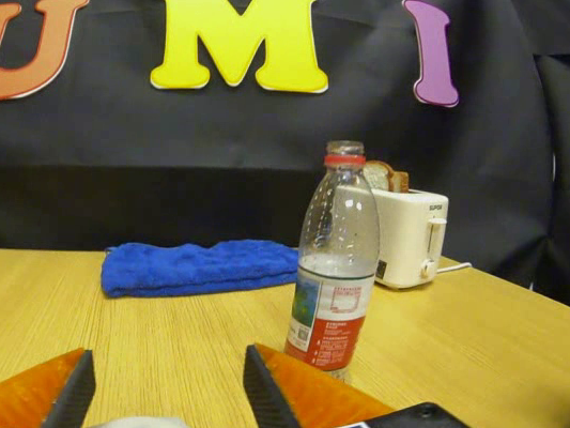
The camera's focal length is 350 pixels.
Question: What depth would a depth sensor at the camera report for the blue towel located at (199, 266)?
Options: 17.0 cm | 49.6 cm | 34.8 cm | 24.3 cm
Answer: 49.6 cm

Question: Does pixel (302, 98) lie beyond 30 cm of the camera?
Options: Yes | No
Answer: Yes

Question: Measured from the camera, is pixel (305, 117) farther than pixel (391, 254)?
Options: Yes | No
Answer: Yes

